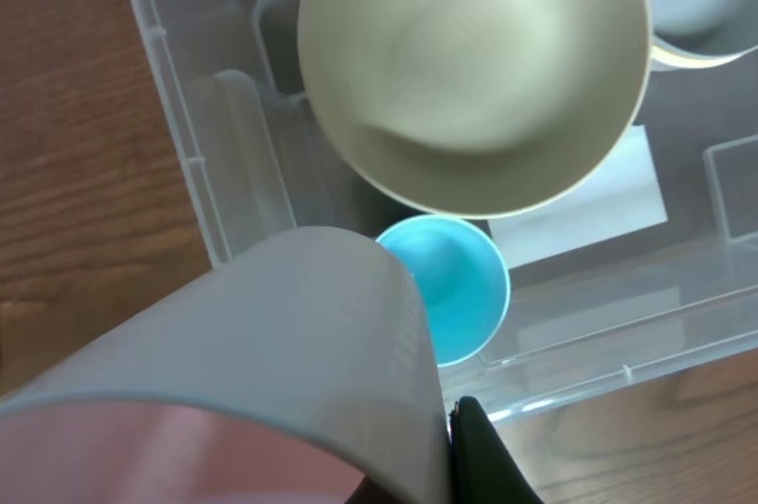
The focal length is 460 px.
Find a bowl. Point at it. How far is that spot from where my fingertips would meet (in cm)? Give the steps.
Where the fingertips would meet: at (429, 421), depth ≈ 9.5 cm
Bowl: at (476, 94), depth ≈ 28.3 cm
Ahead = object depth - fingertip depth = 28.3 - 9.5 = 18.8 cm
Right of the fingertips ≈ 2.7 cm
Down from the fingertips ≈ -13.3 cm
Total distance = √(ahead² + right² + down²) = √(18.8² + 2.7² + (-13.3)²) = 23.2 cm
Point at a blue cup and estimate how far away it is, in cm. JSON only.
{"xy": [450, 256], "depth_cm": 28.4}
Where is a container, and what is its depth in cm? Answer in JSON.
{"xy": [754, 271], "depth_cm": 33.6}
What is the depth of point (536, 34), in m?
0.28
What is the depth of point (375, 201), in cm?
31.6
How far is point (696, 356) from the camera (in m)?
0.20
